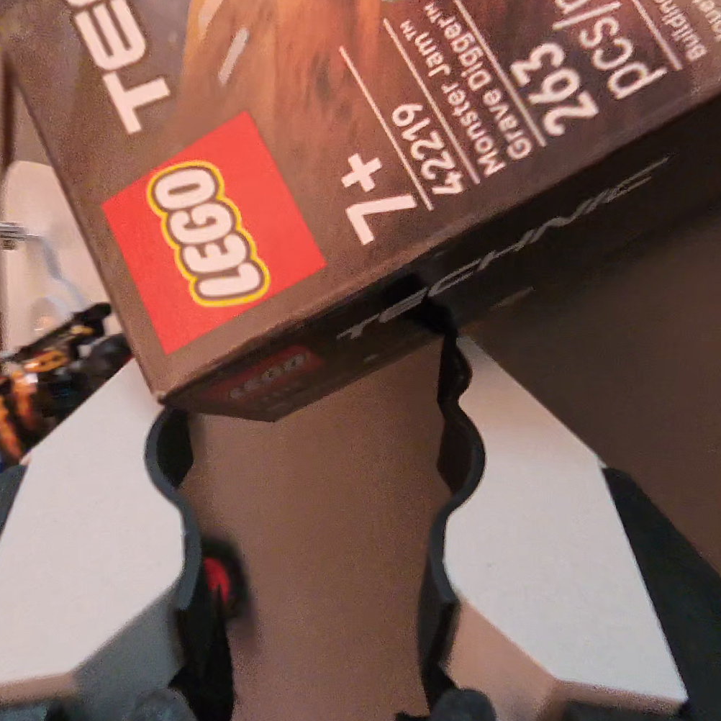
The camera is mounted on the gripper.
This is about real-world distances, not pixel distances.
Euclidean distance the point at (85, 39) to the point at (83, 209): 3.1 cm.
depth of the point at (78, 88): 10.3 cm.
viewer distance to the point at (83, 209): 10.0 cm.
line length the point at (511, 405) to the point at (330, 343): 3.5 cm.
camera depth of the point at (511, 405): 10.7 cm.
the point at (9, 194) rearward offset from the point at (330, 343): 29.9 cm.
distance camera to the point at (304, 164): 9.4 cm.
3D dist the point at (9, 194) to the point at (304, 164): 40.7 cm.
